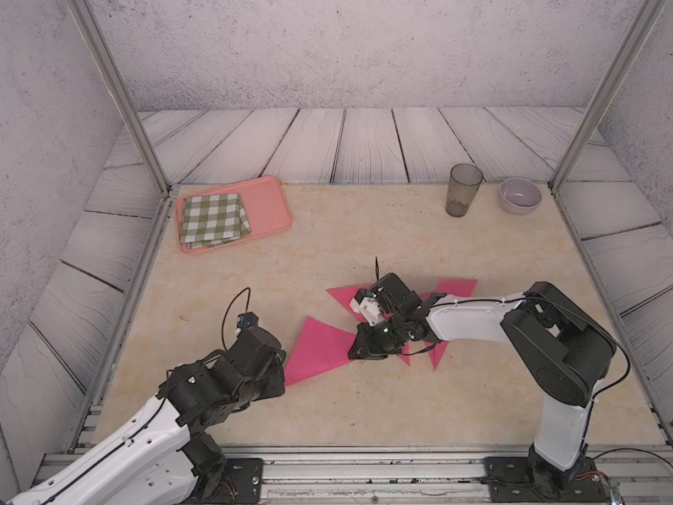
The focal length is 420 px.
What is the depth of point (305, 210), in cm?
118.5
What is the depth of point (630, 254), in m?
0.967
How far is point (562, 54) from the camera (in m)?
0.973
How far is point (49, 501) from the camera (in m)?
0.434
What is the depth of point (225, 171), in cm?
124.1
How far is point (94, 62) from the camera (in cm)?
94.5
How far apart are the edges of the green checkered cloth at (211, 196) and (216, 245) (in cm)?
15.8
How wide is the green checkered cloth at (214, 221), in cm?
18.2
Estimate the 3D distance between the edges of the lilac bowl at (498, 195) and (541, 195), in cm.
11.8
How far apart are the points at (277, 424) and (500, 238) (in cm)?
72.4
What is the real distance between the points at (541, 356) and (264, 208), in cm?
85.1
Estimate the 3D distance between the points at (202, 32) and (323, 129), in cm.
37.6
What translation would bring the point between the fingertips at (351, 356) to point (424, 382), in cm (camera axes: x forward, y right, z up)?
-3.4, 15.1, -4.2
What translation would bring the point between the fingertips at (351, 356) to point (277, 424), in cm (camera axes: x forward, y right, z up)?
-8.5, -14.7, -10.5
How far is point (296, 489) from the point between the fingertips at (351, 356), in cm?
26.4
